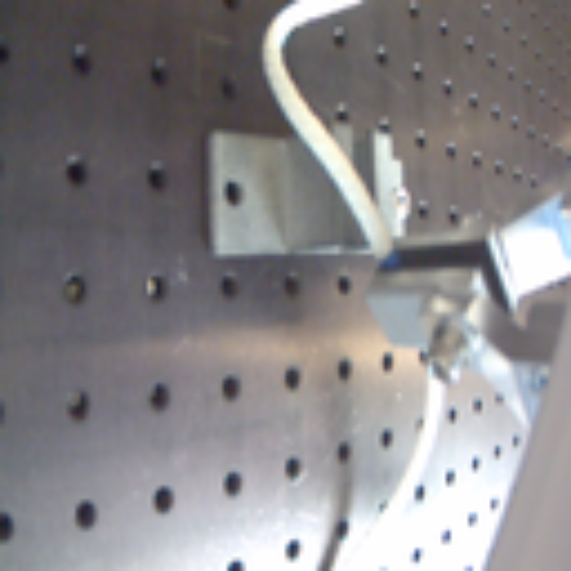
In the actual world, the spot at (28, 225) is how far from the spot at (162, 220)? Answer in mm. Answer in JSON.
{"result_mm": 39}
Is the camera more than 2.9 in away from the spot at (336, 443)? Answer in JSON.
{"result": true}
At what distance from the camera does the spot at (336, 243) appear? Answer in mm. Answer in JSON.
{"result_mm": 136}
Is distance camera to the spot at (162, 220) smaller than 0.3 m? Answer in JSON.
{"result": true}
